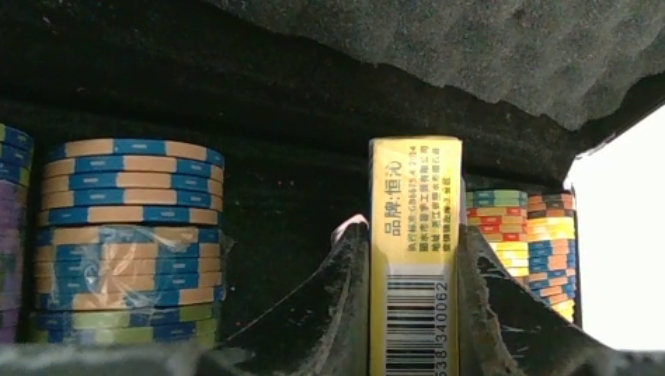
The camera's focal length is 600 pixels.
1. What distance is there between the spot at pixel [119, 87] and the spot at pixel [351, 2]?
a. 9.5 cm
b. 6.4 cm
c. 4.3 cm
b
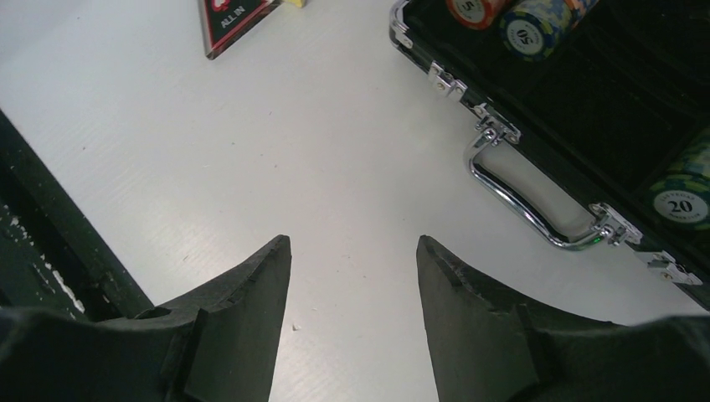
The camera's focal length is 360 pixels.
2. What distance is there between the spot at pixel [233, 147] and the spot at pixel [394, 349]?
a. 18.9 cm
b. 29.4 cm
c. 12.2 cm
a
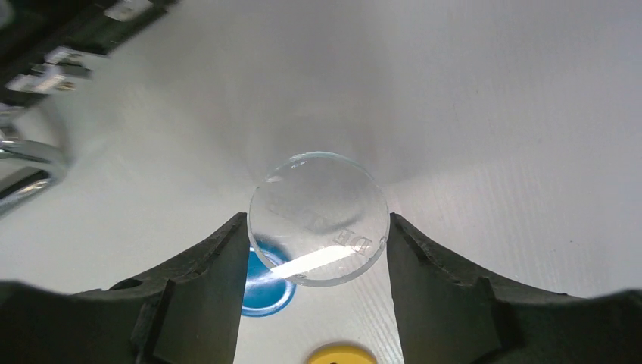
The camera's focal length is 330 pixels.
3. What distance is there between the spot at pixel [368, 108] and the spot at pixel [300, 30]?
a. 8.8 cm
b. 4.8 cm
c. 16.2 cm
b
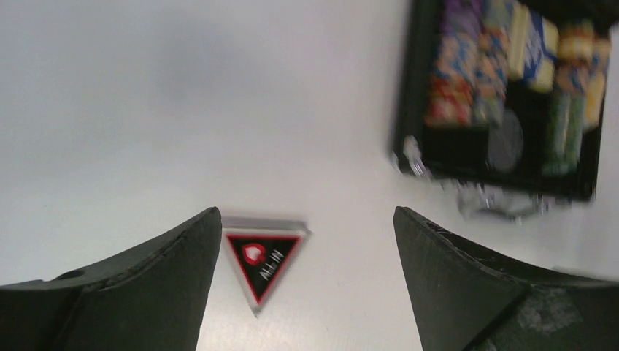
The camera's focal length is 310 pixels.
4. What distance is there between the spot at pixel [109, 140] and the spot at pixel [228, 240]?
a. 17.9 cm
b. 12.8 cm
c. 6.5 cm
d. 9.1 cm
d
